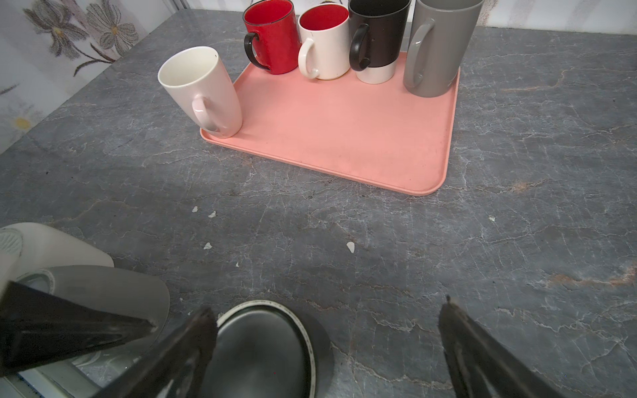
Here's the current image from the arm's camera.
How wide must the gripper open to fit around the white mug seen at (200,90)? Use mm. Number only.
75

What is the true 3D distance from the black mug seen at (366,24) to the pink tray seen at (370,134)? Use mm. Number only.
138

